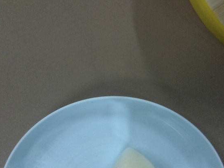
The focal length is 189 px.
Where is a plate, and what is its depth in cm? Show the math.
Position in the image: (63, 142)
Endpoints: (16, 145), (212, 145)
Size in pixels = 212 - 16 = 196 px
Physical size ≈ 15.6 cm
Depth = focal length * physical size / size in pixels = 189 * 15.6 / 196 = 15.0 cm
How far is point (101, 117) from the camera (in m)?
0.16
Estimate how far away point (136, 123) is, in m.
0.16
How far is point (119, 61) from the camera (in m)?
0.16
